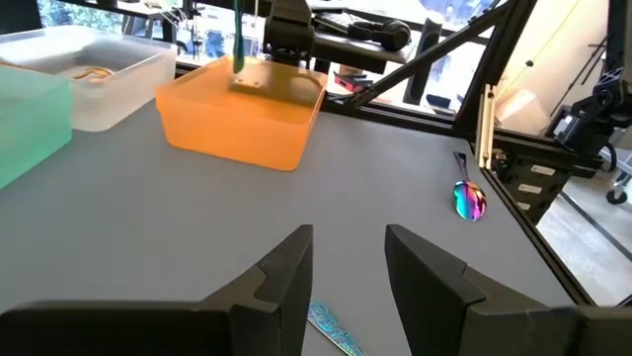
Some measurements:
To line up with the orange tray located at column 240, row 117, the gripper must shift left.
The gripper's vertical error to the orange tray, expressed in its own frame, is 0.3 centimetres up.
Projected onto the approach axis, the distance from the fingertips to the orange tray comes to 25.2 centimetres.
